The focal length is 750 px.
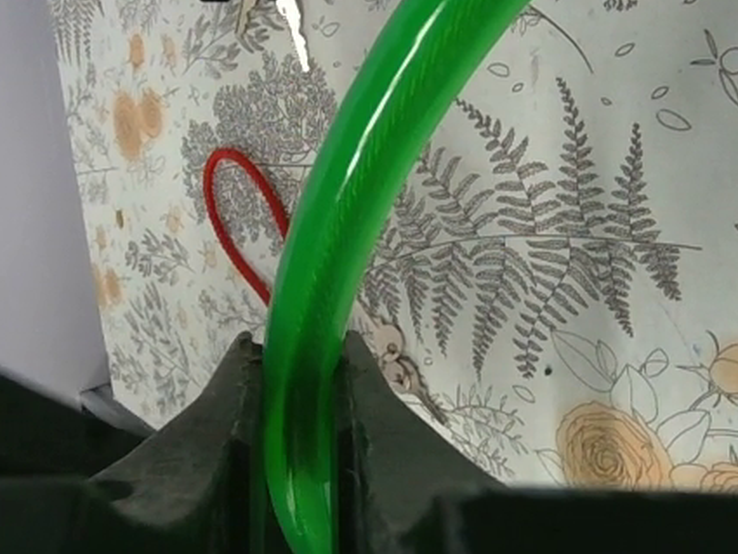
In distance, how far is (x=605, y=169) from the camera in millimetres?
221

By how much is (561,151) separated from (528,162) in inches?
0.52

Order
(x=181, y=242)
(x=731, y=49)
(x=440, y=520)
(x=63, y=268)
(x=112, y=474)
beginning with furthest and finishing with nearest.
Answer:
(x=63, y=268) > (x=181, y=242) > (x=731, y=49) > (x=112, y=474) > (x=440, y=520)

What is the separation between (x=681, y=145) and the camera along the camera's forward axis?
0.665 feet

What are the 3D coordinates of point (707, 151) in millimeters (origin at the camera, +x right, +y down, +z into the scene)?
(86, -32, 198)

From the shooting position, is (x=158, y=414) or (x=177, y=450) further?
(x=158, y=414)

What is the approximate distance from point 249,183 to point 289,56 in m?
0.074

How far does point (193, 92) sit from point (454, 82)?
0.322 meters

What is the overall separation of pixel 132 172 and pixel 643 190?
1.175ft

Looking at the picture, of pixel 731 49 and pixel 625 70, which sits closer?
pixel 731 49

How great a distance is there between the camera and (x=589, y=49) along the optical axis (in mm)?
216

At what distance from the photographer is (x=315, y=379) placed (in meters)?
0.120

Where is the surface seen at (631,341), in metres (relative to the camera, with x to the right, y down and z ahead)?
(0.076, 0.019, 0.228)

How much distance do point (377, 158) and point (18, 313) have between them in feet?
2.080

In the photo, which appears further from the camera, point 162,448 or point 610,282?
point 610,282

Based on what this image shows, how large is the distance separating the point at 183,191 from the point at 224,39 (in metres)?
0.105

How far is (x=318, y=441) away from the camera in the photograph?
12.4 cm

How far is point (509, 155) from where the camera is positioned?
24.6 cm

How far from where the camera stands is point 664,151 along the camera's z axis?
207 mm

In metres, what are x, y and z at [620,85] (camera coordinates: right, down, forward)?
(0.069, -0.053, 0.211)

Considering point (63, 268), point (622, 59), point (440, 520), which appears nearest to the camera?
point (440, 520)

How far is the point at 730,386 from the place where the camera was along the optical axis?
208 millimetres

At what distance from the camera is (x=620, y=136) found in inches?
8.46
